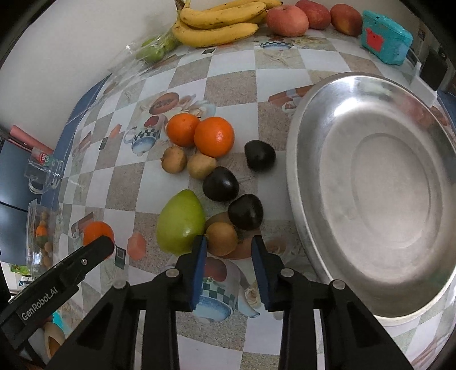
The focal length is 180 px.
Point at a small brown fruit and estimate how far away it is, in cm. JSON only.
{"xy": [221, 234], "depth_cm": 11.8}
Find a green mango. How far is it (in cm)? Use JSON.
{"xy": [181, 219], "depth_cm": 11.8}
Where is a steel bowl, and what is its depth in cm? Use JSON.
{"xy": [371, 159], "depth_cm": 11.7}
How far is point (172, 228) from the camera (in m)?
0.117
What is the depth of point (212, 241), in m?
0.118
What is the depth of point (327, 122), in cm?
13.0
